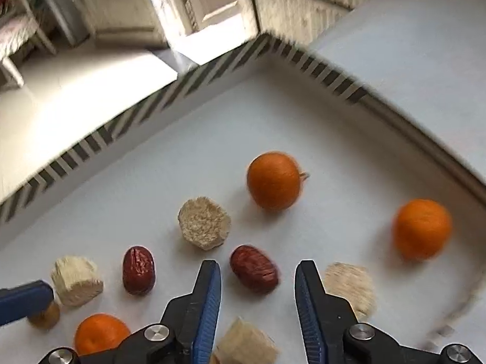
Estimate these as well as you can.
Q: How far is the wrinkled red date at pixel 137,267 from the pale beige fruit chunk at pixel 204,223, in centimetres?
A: 4.4 centimetres.
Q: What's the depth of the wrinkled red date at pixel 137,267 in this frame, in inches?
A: 6.4 inches.
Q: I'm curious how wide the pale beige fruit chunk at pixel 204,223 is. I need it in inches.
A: 1.2 inches.
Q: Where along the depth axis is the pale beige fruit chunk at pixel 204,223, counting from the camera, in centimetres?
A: 16.9 centimetres.
